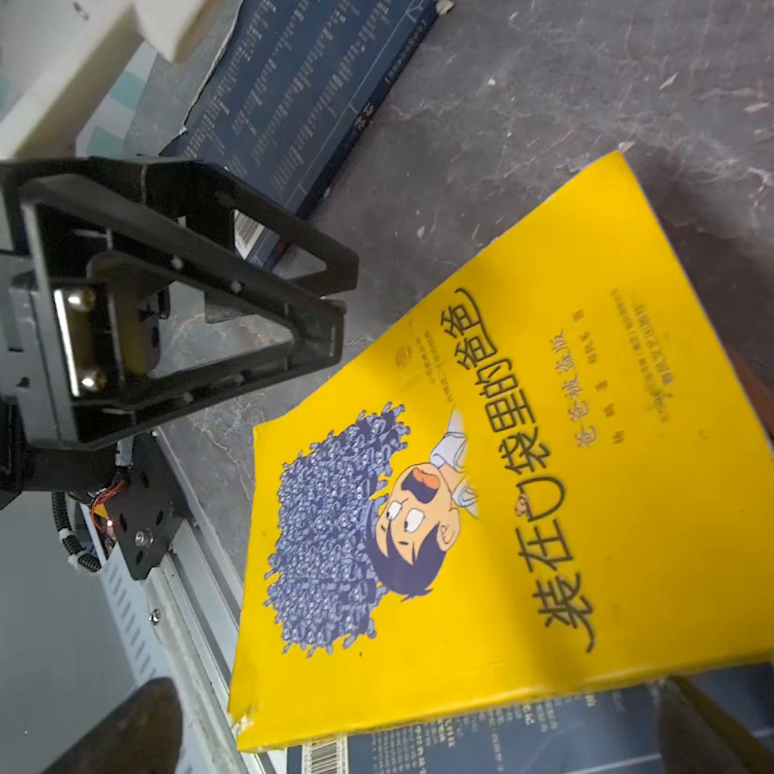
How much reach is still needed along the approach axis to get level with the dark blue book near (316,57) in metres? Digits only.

0.288

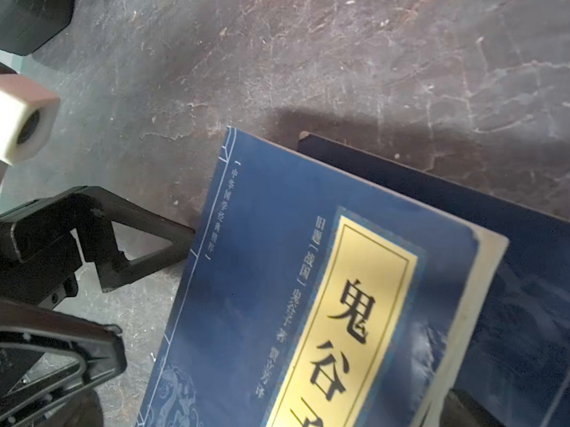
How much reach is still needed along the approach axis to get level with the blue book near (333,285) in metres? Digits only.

0.035

